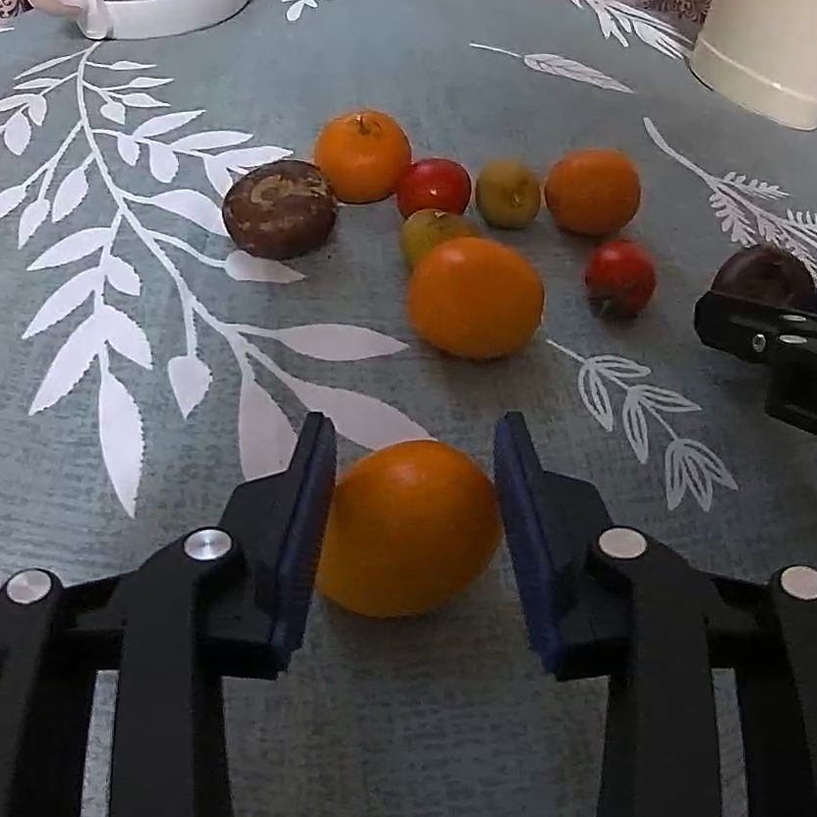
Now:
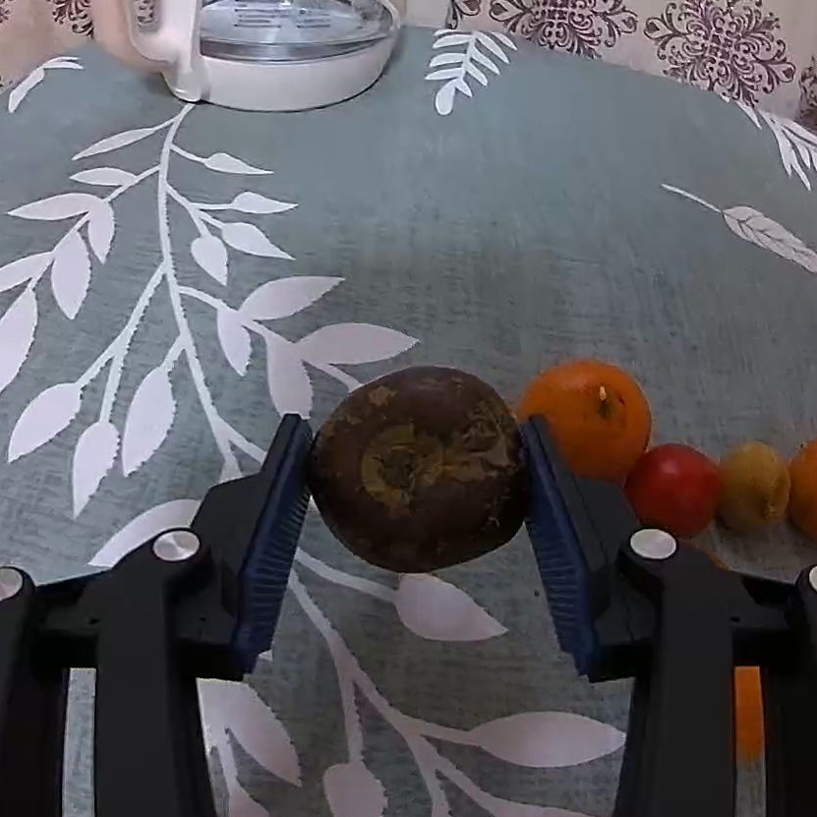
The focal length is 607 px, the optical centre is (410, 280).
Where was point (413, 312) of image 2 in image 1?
[252, 122]
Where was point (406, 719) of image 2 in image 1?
[229, 324]
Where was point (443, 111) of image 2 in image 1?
[293, 18]
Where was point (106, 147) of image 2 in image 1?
[38, 69]
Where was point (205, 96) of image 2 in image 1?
[110, 33]
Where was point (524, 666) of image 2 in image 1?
[320, 296]
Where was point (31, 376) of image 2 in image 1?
out of view
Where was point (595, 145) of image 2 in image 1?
[415, 26]
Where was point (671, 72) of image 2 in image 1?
out of view
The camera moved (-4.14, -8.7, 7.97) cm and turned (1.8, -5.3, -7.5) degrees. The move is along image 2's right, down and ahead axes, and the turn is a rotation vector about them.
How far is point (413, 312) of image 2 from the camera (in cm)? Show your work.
In image 1: (252, 122)
Lens distortion: too large to triangulate
Depth by eye ~ 21.1 cm
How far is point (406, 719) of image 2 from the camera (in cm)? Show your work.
In image 1: (229, 324)
Lens distortion: too large to triangulate
Depth by eye ~ 11.3 cm
